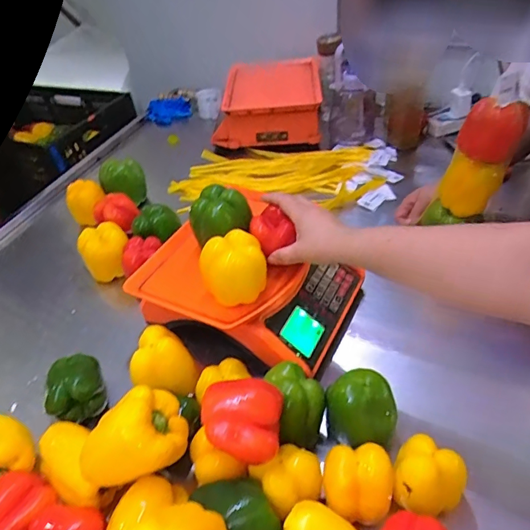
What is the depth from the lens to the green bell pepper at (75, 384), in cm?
61.2
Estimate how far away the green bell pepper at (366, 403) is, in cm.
53.1
